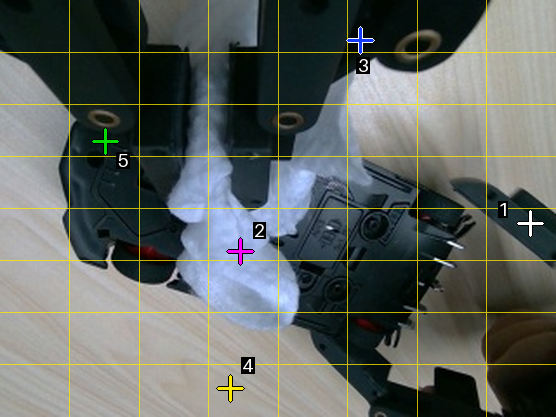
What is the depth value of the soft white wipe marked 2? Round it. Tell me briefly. Somewhere near 9 centimeters.
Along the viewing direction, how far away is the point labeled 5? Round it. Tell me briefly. Maybe 9 centimeters.
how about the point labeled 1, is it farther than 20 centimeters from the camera Nope.
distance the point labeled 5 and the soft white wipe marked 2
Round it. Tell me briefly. Estimated: 4 centimeters.
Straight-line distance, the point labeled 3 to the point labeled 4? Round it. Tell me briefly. They're about 22 centimeters apart.
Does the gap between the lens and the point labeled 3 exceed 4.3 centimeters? Yep.
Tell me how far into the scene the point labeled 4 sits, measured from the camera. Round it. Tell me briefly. 22 centimeters or so.
